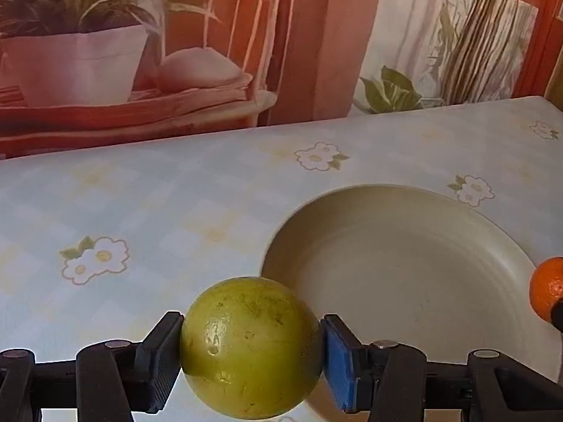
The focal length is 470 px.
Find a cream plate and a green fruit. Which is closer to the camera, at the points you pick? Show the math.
Cream plate: at (412, 265), depth ≈ 29.5 cm
Green fruit: at (250, 341), depth ≈ 12.4 cm
Depths: 12.4 < 29.5
Answer: green fruit
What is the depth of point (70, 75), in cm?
41.2
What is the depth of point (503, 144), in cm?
43.1
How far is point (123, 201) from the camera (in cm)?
32.6
